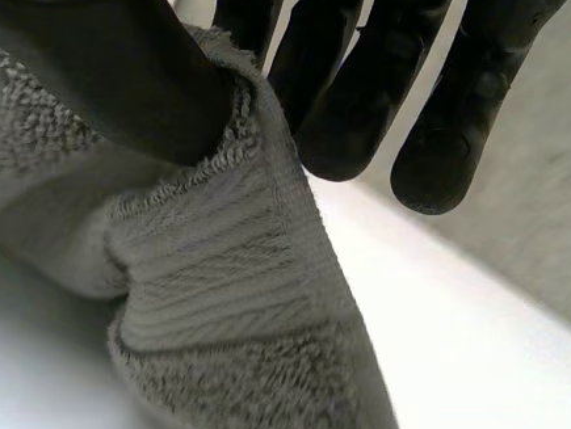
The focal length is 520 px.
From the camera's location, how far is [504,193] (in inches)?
24.21

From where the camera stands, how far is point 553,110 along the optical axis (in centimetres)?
58.1

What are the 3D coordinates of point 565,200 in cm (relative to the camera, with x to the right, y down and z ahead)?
(30.8, -1.6, 57.8)

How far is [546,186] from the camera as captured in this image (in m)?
0.589

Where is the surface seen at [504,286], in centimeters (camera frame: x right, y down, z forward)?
(25.5, 8.4, 60.9)

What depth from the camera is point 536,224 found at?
1.957 ft

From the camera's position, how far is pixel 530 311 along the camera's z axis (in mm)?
580

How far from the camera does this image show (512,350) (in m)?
0.497

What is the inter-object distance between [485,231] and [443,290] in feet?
0.406

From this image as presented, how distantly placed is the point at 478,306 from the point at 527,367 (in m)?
0.083

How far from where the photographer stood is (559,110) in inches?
22.76

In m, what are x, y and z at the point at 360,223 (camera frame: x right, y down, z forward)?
(0.088, 0.011, 0.617)

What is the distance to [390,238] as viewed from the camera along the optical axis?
612 mm

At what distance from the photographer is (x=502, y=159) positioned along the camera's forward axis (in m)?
0.615

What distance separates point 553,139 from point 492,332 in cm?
23.1
